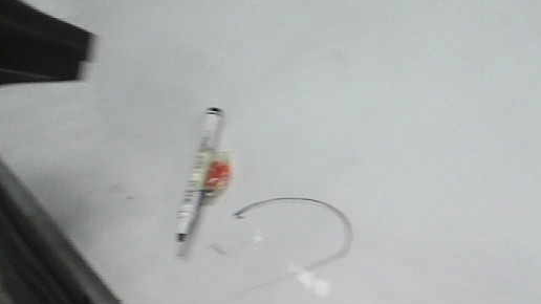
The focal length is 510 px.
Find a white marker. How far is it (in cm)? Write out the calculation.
Location: (214, 120)
Endpoints: (181, 241), (216, 109)
Size in the image = √((216 - 181)² + (241 - 109)²) = 137 px
Physical size ≈ 13.3 cm
Distance = focal length × physical size / size in the image = 510 × 13.3 / 137 = 49.5 cm
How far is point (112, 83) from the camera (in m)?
0.596
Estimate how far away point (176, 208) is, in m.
0.501
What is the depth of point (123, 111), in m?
0.575
